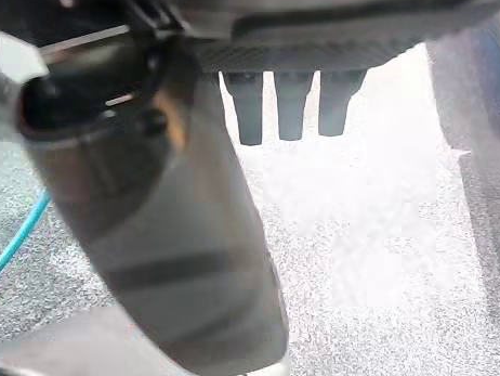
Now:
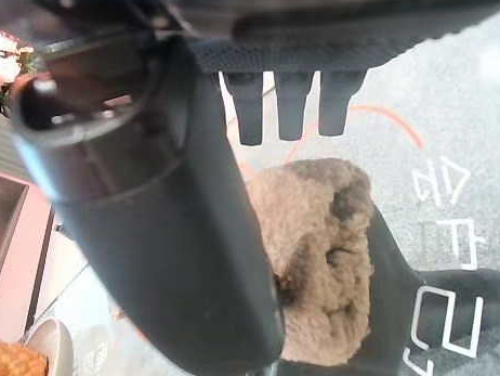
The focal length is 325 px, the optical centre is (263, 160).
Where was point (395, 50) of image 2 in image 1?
on the gripper
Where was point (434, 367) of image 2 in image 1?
out of view
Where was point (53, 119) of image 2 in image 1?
on the gripper
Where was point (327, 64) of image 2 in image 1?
on the gripper
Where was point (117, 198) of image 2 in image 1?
on the gripper
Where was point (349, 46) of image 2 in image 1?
on the gripper
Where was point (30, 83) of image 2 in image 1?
on the gripper
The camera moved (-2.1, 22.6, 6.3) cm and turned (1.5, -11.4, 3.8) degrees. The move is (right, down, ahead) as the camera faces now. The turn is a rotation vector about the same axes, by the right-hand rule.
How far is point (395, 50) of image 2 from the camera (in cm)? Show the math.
In image 1: it moves with the camera, so can't triangulate
Estimated depth ≈ 6.5 cm
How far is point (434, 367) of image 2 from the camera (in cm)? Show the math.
In image 1: out of view, so can't triangulate
Estimated depth ≈ 12.1 cm
